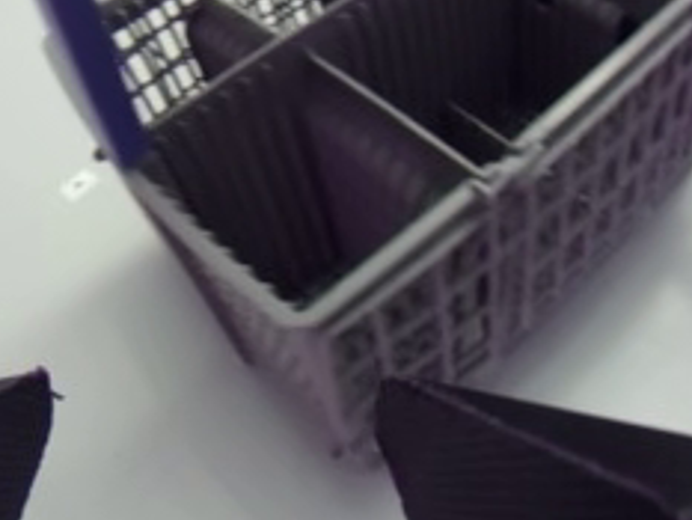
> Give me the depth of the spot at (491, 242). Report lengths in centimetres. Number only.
17.8
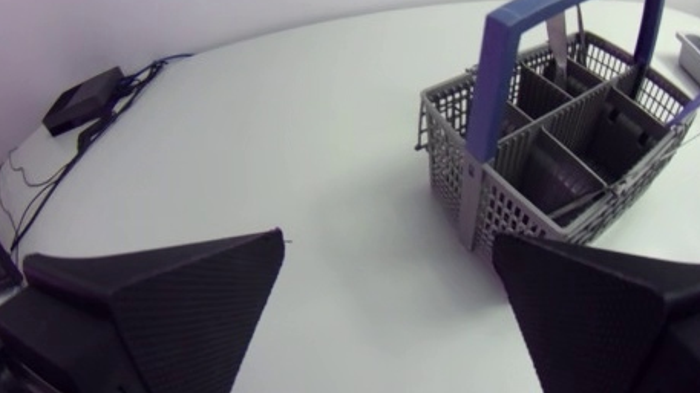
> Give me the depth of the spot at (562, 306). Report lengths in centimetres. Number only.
6.5
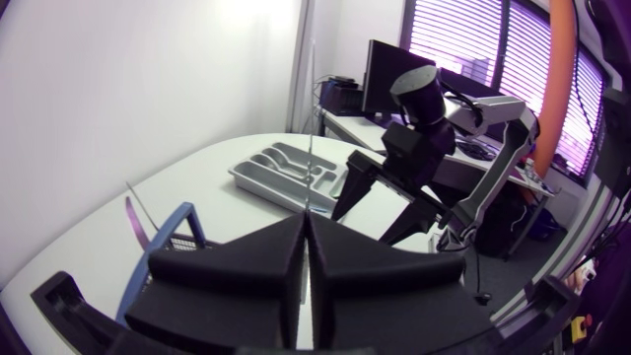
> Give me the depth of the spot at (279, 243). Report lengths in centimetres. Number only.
6.1
